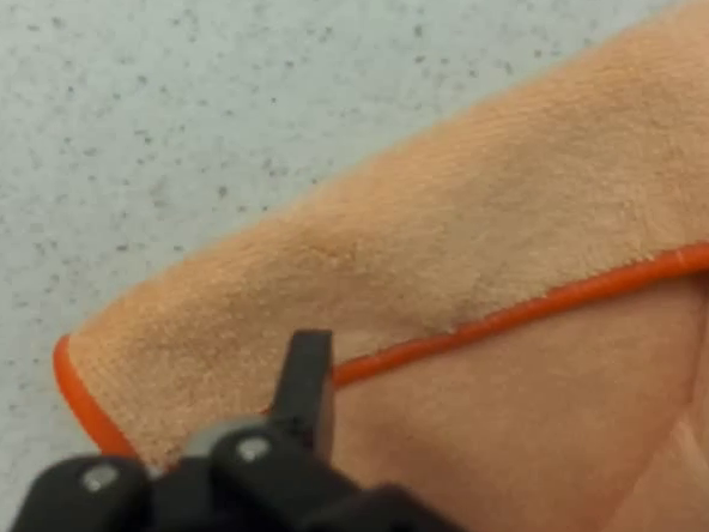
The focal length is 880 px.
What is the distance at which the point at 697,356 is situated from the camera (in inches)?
7.33

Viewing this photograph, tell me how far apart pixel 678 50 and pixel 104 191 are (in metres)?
0.13

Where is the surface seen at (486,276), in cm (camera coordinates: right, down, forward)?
(2.8, 0.2, 18.6)

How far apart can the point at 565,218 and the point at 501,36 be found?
45 mm

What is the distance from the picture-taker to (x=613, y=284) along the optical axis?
0.598 ft

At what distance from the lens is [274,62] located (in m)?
0.20

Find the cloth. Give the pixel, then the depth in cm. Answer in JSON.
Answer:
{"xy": [581, 165], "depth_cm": 18.2}

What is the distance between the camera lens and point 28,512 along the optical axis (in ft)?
0.34

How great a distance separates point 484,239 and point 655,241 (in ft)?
0.12

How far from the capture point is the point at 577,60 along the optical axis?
0.19 meters

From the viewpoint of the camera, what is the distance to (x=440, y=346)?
0.622 ft

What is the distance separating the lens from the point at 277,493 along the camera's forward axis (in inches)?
4.22

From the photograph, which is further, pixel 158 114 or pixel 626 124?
pixel 158 114

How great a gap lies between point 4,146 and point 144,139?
3.4cm

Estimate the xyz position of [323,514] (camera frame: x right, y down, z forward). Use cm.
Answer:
(-0.3, 2.7, 9.6)

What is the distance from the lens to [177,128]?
20.8cm

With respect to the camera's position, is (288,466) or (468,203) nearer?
(288,466)
